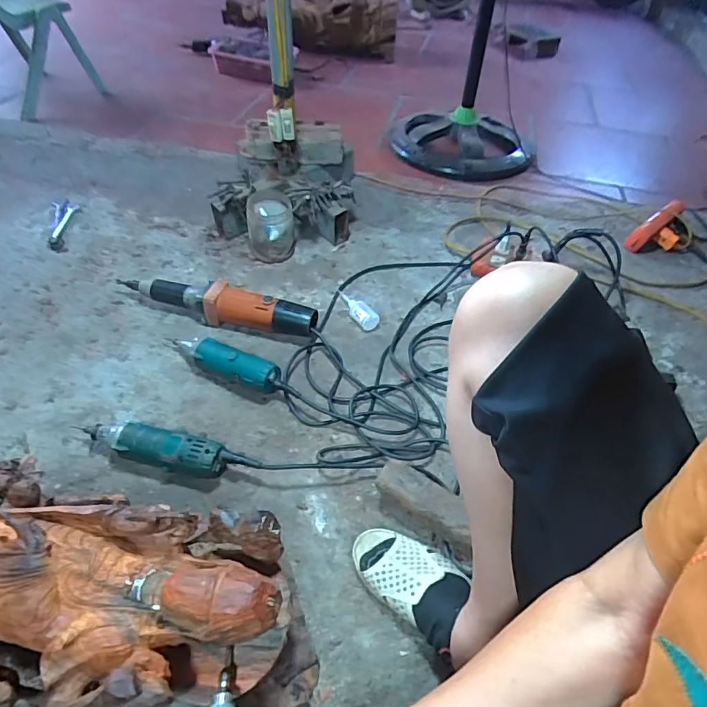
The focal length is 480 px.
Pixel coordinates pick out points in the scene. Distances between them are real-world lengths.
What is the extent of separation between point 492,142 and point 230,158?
0.83m

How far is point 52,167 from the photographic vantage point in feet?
4.18

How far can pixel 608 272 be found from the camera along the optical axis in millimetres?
1036

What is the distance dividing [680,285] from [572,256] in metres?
0.23

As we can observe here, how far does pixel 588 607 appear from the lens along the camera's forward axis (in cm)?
31.2

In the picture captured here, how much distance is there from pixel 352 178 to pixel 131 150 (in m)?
0.63

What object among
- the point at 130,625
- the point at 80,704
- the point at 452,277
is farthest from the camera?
the point at 452,277

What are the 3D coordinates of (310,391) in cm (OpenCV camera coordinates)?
(-7.1, 6.3, 79.6)

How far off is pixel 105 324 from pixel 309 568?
60.0cm

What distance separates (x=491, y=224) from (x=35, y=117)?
1.65 m

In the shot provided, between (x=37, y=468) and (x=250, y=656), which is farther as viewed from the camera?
(x=37, y=468)

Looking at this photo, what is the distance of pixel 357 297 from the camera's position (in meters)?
0.96

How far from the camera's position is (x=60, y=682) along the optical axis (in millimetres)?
413

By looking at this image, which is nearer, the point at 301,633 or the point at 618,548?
the point at 618,548

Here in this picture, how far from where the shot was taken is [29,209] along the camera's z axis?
116.8 cm

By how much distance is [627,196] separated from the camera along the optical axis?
4.748 ft

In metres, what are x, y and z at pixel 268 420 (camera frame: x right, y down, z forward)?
(-0.134, 0.106, 0.759)

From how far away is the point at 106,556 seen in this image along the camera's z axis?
0.46 metres

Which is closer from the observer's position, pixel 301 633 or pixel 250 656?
pixel 250 656

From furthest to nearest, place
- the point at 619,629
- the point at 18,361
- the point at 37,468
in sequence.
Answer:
the point at 18,361 → the point at 37,468 → the point at 619,629

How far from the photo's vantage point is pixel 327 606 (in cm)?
58.1

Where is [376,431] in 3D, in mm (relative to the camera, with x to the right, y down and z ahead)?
(36, 121, 738)

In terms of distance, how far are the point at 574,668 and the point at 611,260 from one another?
983 mm
